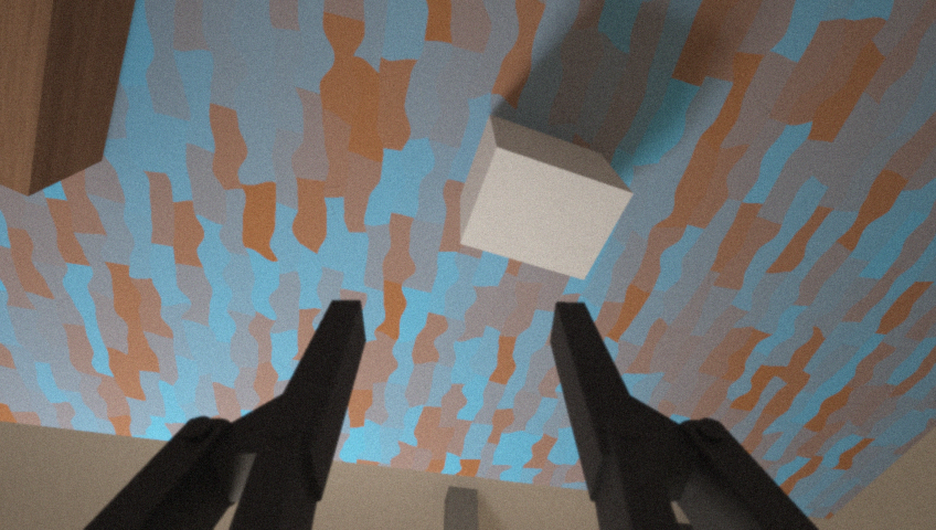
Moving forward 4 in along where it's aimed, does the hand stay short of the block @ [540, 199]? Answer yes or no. No.
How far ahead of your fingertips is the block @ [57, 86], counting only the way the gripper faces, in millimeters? Approx. 65 mm.
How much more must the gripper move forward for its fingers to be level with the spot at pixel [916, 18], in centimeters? Approx. 9.9 cm.
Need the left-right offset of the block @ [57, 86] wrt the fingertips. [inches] 5.3 in to the left.
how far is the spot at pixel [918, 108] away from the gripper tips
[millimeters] Approx. 222 mm.
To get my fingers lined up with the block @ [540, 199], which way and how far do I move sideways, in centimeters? 2.9 cm to the right.
